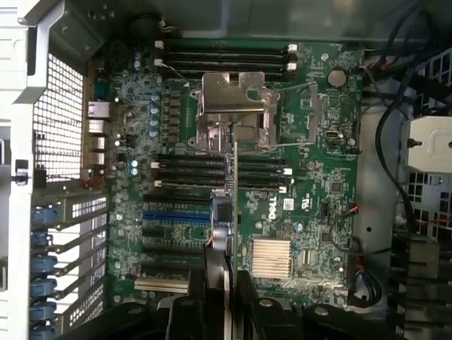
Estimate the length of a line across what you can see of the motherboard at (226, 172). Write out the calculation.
Real size: about 28.5 cm
Opposite edges: (107, 171), (355, 174)
Size in pixels = sqrt((355 - 107)^2 + (174 - 171)^2) = 248 px
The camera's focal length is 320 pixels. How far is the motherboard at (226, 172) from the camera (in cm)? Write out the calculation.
Depth = focal length * real size / size in pixels = 320 * 28.5 / 248 = 36.8 cm
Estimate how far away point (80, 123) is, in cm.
32.9
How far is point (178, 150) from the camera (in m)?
0.366
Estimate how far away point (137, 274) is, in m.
0.368
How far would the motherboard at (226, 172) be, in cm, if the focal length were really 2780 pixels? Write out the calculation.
Depth = focal length * real size / size in pixels = 2780 * 28.5 / 248 = 319.5 cm
